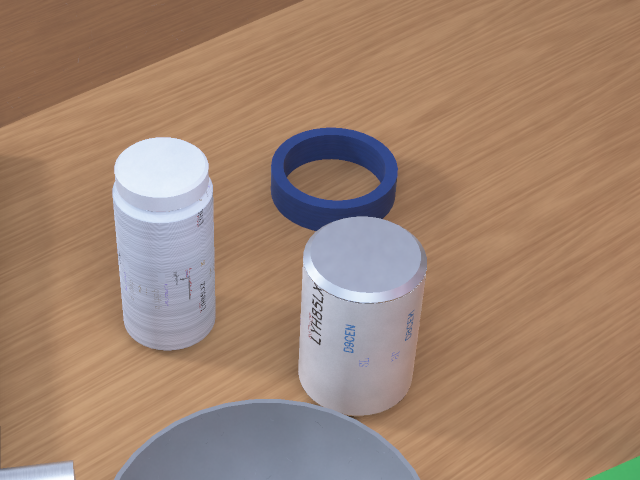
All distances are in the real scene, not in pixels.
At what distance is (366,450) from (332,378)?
59 mm

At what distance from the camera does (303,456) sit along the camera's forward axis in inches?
30.62

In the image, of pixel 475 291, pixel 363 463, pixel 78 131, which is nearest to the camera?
pixel 363 463

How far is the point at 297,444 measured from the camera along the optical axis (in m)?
0.779

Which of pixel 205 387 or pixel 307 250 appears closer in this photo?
pixel 307 250

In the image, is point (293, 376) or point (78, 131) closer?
point (293, 376)

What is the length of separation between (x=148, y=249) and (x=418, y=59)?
1.335 feet

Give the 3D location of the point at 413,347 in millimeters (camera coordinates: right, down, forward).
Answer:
(58, 66, 810)

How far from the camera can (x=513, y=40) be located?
1145mm

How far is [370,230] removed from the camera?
79.4cm

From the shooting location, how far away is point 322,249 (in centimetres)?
78.0

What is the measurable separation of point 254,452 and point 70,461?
10.7 cm

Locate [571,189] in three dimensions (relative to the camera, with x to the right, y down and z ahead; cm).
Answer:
(19.2, -3.9, 100.0)

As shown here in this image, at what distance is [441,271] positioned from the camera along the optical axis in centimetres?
92.8

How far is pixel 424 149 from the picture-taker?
102.9 centimetres

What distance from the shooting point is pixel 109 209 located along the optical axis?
963 millimetres

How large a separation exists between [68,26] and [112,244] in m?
1.765
